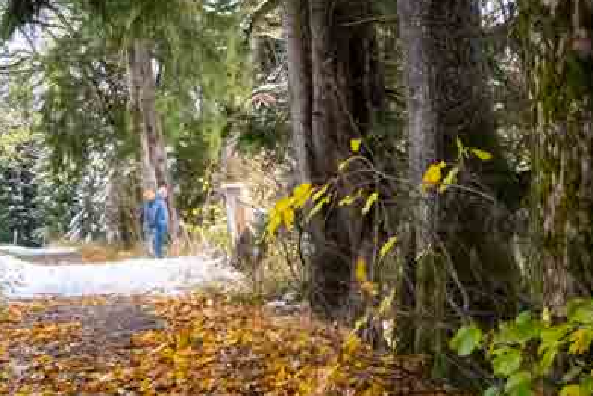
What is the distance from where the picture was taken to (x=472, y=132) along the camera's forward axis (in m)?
3.58

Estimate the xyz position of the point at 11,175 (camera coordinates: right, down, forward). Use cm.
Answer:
(-1593, -127, 3354)

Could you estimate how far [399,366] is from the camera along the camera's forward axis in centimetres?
341

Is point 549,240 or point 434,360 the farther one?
point 434,360

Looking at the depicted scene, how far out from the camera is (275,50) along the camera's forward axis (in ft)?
37.8

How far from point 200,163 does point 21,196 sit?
70.7 ft

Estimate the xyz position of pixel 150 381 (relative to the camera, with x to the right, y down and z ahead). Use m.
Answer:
(-1.05, 1.32, 4.40)

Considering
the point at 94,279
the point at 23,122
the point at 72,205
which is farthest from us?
the point at 72,205

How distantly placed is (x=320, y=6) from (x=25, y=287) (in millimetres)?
6457

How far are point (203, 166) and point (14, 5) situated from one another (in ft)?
38.7

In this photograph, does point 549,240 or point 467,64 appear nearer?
point 549,240

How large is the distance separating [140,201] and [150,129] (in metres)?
3.93

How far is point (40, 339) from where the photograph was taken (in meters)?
5.69

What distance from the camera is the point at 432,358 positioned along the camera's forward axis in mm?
3582

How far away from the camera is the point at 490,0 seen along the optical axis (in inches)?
180

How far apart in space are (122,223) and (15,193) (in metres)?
19.4

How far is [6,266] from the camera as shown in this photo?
10.2 m

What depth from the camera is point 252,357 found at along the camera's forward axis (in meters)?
4.62

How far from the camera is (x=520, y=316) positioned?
5.59 feet

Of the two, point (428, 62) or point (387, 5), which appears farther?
point (387, 5)

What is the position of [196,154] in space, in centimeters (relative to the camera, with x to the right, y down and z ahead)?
(-267, -116, 1629)

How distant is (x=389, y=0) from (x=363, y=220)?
170 centimetres

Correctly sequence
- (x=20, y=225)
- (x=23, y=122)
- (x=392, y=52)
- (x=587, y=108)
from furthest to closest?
(x=20, y=225)
(x=23, y=122)
(x=392, y=52)
(x=587, y=108)
